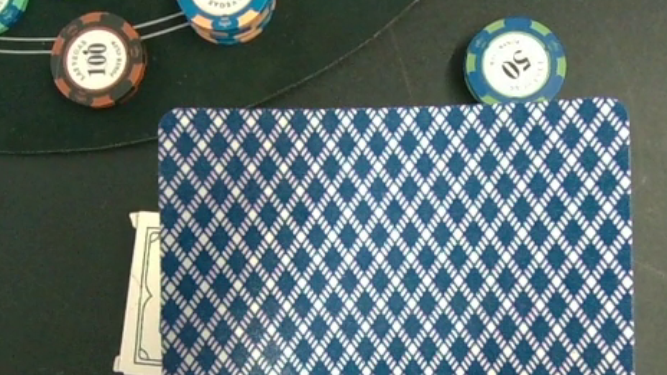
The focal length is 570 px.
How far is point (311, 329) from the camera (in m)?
0.07
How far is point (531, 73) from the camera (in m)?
0.23
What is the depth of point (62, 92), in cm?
23.4
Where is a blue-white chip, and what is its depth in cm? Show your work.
Pixel: (513, 59)
Endpoints: (464, 63), (565, 57)
Apparent size = √((565 − 464)² + (63 − 57)²) = 101 px
Physical size ≈ 4.0 cm
Depth = focal length × physical size ÷ apparent size = 570 × 4.0 ÷ 101 = 22.6 cm
